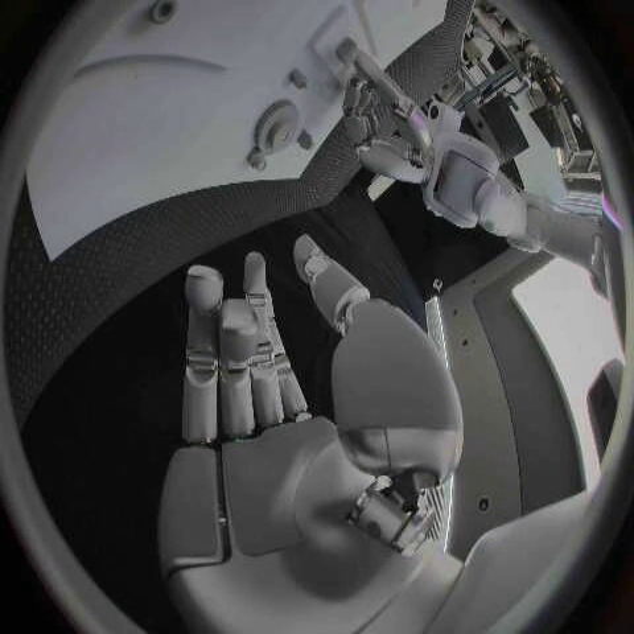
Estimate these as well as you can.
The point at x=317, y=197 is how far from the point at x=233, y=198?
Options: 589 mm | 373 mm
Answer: 373 mm
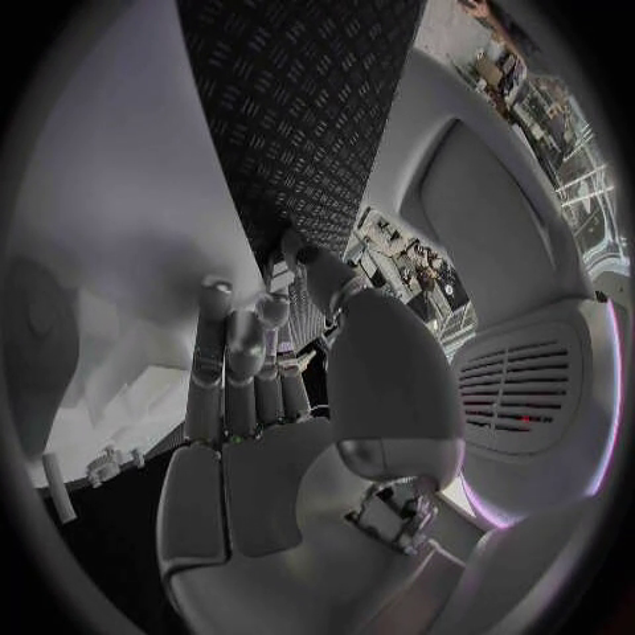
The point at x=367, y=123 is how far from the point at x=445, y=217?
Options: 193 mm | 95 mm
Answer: 193 mm
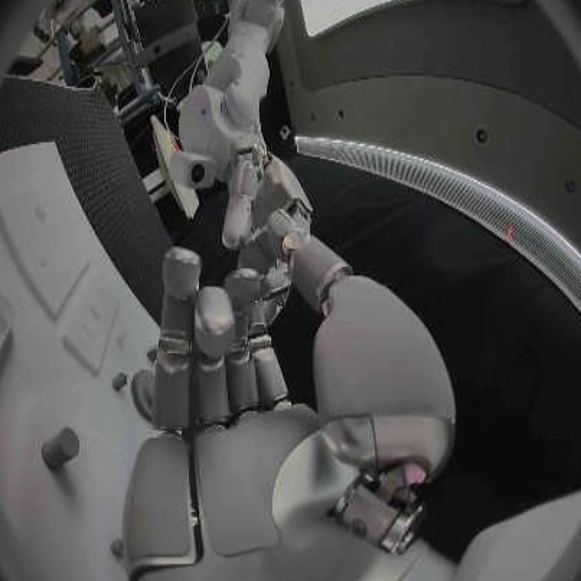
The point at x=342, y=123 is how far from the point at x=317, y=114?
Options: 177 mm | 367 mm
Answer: 367 mm
